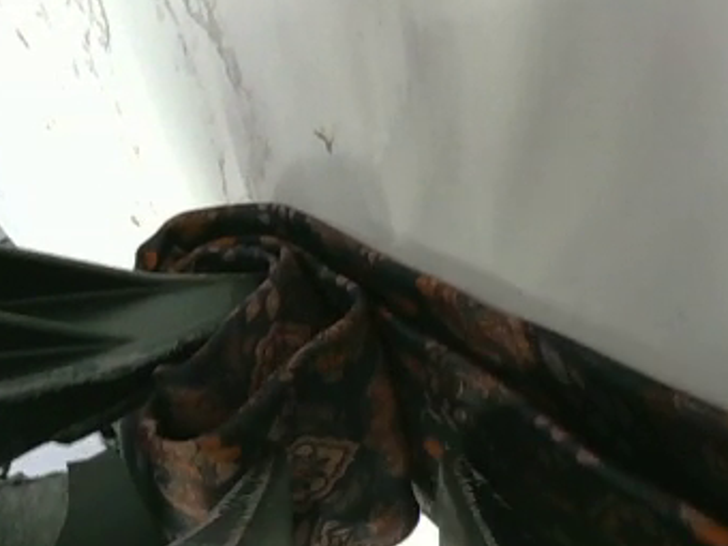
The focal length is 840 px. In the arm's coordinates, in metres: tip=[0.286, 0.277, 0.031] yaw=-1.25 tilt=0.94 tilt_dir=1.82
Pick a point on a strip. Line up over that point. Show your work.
Strip: pixel (701, 527)
Going straight down, the gripper lands at: (437, 430)
Offset right in the image ≈ 0.052 m
Offset up in the image ≈ 0.035 m (measured in the arm's xy plane; from this camera angle, the point appears below the landing spot)
Image right, in the arm's axes = (cos(yaw), sin(yaw)) = (cos(-1.25), sin(-1.25)) = (0.315, -0.949)
Image up, in the arm's axes = (-sin(yaw), cos(yaw)) = (0.949, 0.315)
Move = offset right * image right + offset up * image up = 0.052 * (0.315, -0.949) + 0.035 * (0.949, 0.315) = (0.050, -0.038) m
Goal = tip + move = (0.286, 0.277) + (0.050, -0.038) = (0.336, 0.239) m
Length of the move = sqrt(0.050^2 + (-0.038)^2) = 0.063 m
Lined up before the move (within 0.02 m)? 0.063 >= 0.02, so no
